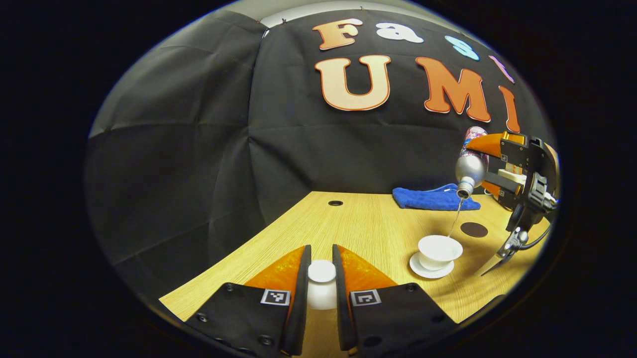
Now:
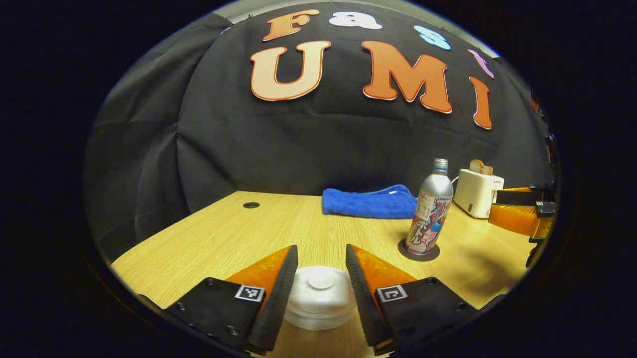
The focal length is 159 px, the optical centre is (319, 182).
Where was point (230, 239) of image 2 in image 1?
[338, 231]
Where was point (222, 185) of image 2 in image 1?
[297, 186]
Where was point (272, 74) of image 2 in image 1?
[343, 85]
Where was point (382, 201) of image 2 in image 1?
[442, 197]
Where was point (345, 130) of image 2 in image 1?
[411, 138]
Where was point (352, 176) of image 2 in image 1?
[416, 177]
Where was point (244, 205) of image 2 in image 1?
[328, 203]
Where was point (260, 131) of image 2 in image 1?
[338, 137]
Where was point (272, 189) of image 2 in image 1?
[348, 189]
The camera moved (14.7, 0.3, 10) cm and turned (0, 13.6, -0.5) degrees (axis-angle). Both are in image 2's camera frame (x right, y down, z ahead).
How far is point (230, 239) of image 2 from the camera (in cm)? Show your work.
Match in image 1: (338, 231)
Lens distortion: too large to triangulate
Depth by eye ≈ 28.4 cm
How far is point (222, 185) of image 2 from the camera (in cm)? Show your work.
Match in image 1: (297, 186)
Lens distortion: too large to triangulate
Depth by eye ≈ 60.0 cm
